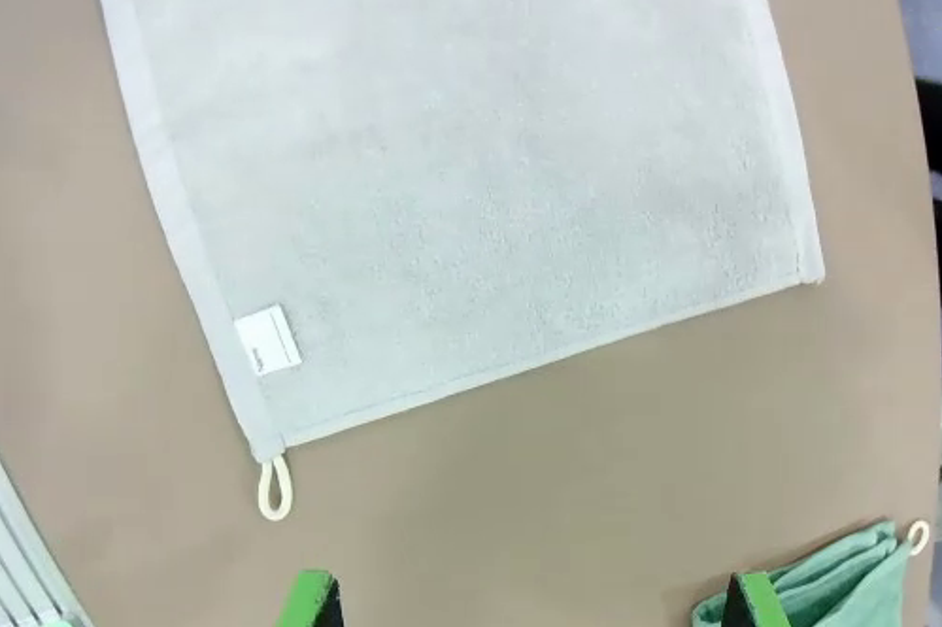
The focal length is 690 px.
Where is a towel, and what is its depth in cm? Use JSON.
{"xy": [448, 167], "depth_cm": 31.9}
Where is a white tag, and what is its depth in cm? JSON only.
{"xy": [265, 331], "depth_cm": 32.7}
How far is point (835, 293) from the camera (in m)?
0.387
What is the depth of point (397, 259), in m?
0.329
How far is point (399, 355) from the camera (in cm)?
34.5
